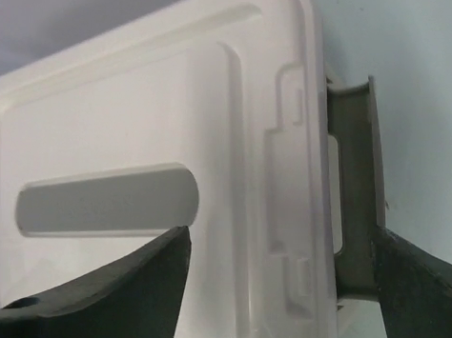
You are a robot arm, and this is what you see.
Find: distance between gripper tips and the lid at x=180, y=118. Give it in mm. No need to be exact. Just the number. -> 92
